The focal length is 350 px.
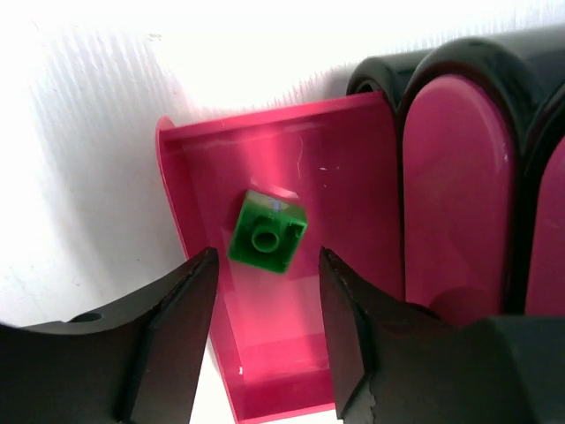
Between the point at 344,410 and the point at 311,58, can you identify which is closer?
the point at 344,410

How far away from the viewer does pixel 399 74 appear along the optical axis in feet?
0.414

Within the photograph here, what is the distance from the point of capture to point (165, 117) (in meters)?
0.168

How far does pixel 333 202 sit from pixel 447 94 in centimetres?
9.8

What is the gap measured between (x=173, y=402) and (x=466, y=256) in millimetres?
91

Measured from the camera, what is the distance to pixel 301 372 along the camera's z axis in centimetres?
22.0

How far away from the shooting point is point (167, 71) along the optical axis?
16.4 centimetres

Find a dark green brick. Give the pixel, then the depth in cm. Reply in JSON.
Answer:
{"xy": [267, 232], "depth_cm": 16.9}

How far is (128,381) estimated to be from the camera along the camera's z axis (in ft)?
0.213

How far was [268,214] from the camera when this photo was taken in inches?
6.42

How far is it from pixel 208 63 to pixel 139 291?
118mm

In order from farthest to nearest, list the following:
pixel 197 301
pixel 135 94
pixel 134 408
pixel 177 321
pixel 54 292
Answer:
pixel 54 292 > pixel 135 94 > pixel 197 301 > pixel 177 321 > pixel 134 408

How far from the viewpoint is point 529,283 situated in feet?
0.260

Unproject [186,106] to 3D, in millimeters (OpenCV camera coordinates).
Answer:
(-48, -55, 171)

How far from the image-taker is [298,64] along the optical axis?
0.569ft

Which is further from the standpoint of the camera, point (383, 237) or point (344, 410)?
point (383, 237)

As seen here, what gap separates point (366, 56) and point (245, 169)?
0.086m

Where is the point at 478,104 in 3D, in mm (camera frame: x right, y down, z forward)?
(48, -27, 83)
